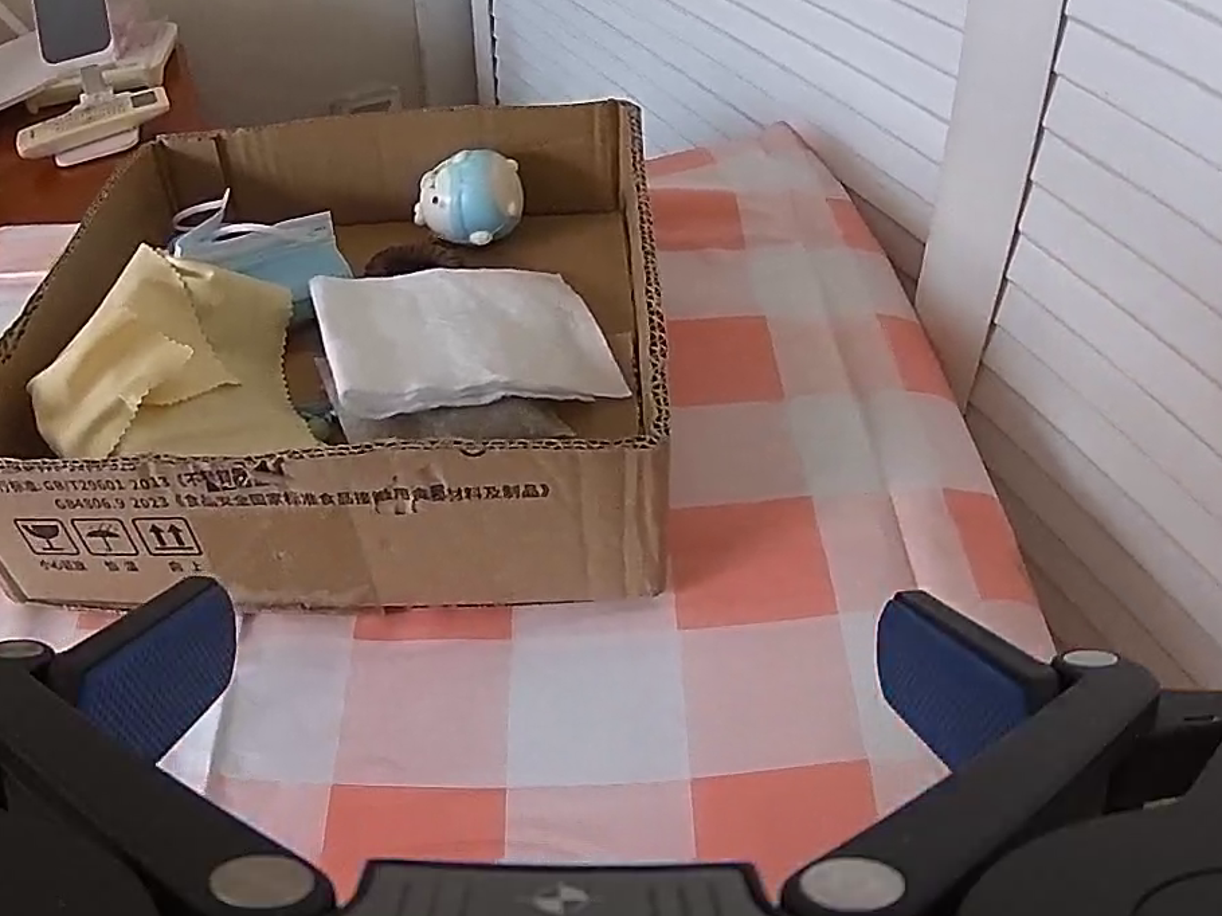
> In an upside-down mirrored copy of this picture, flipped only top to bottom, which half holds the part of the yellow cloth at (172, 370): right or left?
left
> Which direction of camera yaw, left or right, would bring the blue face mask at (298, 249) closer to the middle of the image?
left
